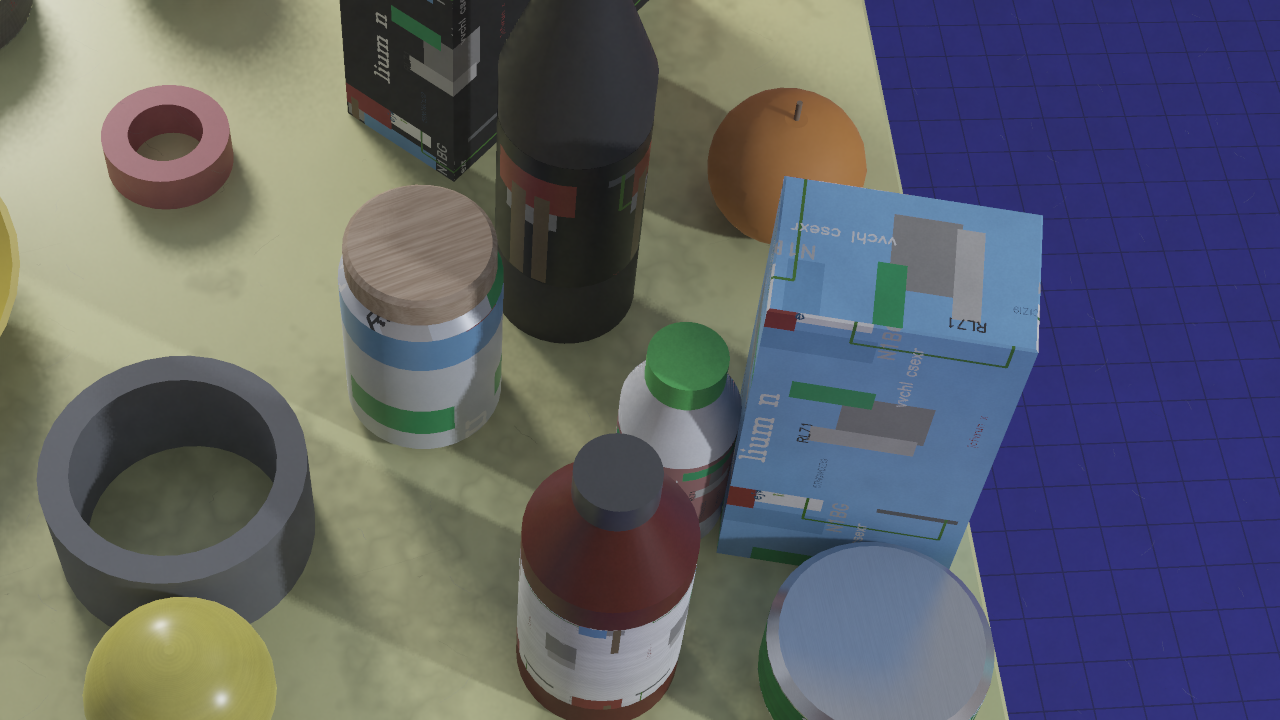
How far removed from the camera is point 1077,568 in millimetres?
1657

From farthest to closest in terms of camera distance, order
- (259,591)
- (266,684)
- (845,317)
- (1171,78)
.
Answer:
(1171,78) → (259,591) → (266,684) → (845,317)

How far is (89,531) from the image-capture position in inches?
28.99

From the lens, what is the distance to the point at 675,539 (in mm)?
687

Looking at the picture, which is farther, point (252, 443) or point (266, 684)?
point (252, 443)

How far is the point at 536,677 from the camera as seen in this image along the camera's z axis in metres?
0.748

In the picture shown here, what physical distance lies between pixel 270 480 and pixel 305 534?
0.043 meters

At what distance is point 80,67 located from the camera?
3.024ft

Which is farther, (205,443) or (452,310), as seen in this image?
(205,443)

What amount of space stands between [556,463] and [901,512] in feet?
0.481

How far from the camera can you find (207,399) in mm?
785

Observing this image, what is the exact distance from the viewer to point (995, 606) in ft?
5.356

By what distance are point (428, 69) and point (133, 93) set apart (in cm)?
13.9

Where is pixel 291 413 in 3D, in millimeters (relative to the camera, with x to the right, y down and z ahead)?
(-132, 20, 770)

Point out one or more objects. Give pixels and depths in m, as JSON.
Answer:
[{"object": "bottle", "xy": [605, 582], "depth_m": 0.679}]

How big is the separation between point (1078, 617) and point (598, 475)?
104.7 centimetres

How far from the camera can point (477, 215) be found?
0.762 meters

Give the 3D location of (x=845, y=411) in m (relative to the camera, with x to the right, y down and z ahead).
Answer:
(0.072, 0.018, 0.709)
